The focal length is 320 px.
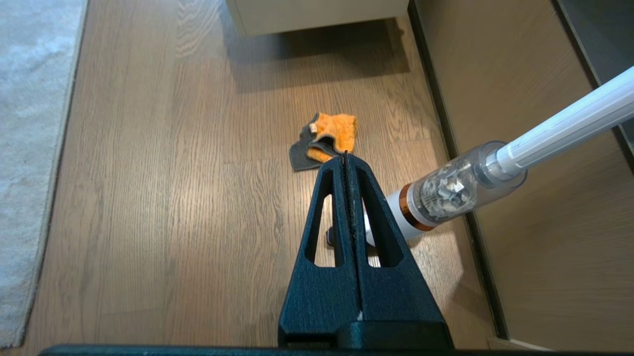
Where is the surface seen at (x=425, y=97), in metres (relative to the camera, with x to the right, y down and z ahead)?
(0.266, -0.195, 0.761)

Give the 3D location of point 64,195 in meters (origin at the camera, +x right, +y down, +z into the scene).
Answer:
(-0.577, 0.042, 0.720)

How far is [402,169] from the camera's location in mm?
696

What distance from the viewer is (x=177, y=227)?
680 mm

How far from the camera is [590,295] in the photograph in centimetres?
34.9

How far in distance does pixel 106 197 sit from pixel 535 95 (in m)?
0.833

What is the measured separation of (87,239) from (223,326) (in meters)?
0.361

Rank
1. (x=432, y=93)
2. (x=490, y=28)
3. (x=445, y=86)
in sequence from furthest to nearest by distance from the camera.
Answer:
(x=432, y=93) > (x=445, y=86) > (x=490, y=28)

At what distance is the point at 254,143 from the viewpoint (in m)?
0.736

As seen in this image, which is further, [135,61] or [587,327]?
[135,61]

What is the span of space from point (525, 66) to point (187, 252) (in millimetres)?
674

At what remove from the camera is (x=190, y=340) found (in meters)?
0.593

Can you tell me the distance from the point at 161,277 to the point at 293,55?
0.609m

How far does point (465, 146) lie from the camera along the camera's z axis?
61.3 cm

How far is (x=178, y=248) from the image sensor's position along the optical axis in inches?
26.15

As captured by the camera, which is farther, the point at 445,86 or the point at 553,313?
the point at 445,86

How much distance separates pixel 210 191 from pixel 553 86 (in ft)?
2.070

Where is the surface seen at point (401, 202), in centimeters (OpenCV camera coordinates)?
(12.2, 3.6, 44.6)

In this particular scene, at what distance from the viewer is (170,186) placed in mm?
712

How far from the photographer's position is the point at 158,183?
28.22 inches

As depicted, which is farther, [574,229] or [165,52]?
[165,52]

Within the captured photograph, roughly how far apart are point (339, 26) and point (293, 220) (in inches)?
21.15

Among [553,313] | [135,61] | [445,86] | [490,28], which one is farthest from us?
[135,61]
